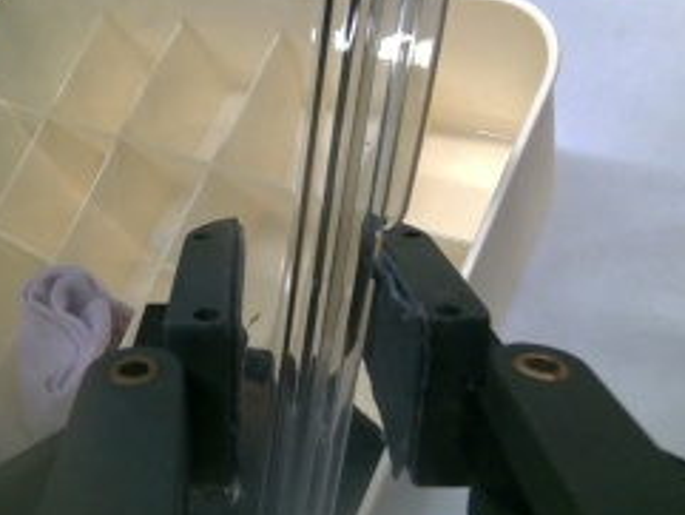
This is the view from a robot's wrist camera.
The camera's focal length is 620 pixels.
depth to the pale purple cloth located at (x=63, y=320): 21.8 cm
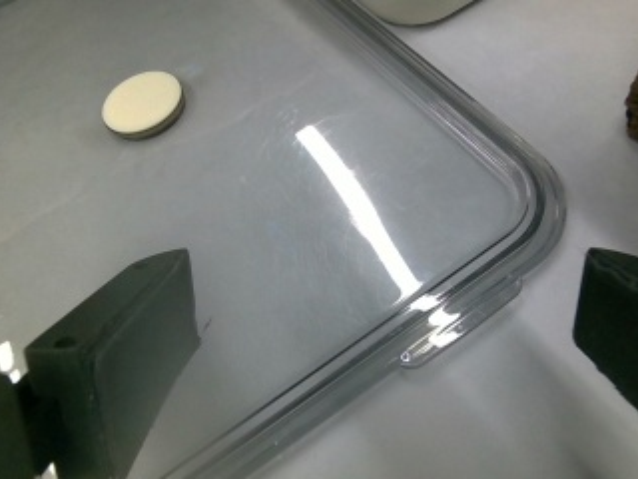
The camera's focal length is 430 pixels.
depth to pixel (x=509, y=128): 15.0 cm
